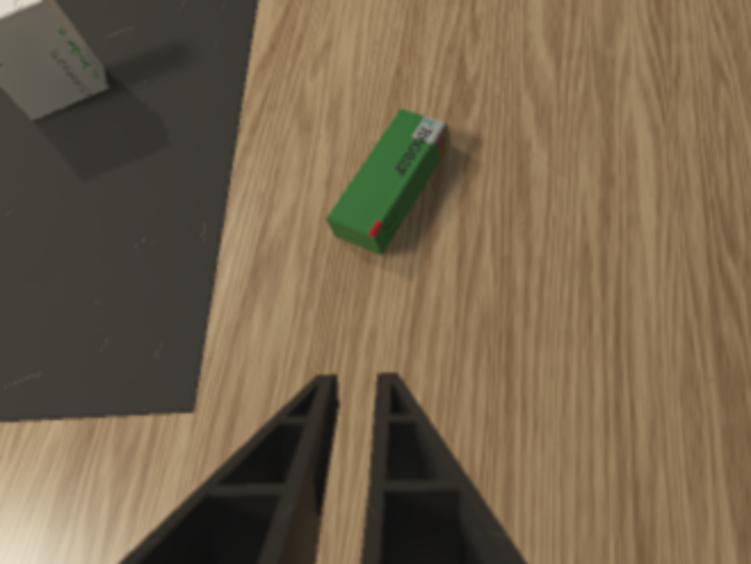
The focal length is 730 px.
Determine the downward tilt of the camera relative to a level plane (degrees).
59
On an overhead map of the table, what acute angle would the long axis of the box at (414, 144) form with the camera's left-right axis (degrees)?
59
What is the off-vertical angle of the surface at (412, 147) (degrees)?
89
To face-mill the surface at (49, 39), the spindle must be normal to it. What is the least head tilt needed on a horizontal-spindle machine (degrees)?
0
